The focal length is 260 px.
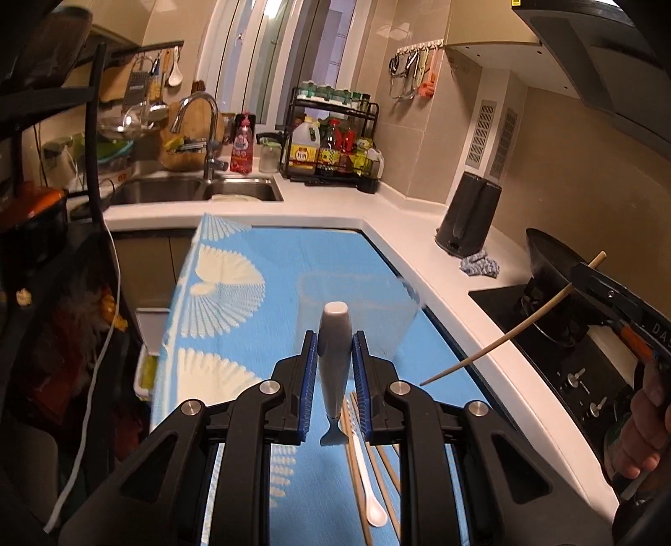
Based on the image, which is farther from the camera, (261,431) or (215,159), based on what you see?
(215,159)

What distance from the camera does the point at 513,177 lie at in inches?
32.37

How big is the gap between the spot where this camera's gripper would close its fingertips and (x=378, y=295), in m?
0.208

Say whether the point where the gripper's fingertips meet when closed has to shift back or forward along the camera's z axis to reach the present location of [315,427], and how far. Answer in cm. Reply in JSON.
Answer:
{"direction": "forward", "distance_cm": 16.3}

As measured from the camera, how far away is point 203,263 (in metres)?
0.498

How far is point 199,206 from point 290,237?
0.295m

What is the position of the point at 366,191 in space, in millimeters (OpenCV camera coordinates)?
(137, -366, 1108)

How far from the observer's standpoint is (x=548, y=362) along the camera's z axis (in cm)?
37.2

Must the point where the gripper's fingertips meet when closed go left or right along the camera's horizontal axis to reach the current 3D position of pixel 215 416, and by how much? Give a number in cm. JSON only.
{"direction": "left", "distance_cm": 3.8}

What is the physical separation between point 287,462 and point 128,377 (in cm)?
72.2

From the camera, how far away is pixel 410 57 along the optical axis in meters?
0.766

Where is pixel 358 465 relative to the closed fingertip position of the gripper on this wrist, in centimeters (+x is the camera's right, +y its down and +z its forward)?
(2.8, 20.0, 12.0)

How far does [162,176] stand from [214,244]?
68.5 cm

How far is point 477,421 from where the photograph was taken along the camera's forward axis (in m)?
0.056

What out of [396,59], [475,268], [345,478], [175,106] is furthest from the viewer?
[396,59]

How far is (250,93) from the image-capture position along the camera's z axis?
100.2 cm

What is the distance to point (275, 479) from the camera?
0.221 m

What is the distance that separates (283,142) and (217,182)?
375 mm

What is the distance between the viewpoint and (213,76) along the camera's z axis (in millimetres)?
884

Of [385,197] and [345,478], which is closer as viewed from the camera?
[345,478]

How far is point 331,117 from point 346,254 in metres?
0.765

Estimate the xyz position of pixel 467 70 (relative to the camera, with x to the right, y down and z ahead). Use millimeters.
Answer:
(519, -796, 678)

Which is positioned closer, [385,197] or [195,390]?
[195,390]

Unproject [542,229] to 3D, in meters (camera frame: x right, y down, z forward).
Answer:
(0.781, -0.164, 0.735)

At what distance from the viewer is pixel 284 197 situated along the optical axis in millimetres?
854

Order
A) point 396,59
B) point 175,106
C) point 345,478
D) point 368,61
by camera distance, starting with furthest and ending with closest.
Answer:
point 368,61 → point 396,59 → point 175,106 → point 345,478

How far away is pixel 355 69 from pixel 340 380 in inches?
56.19
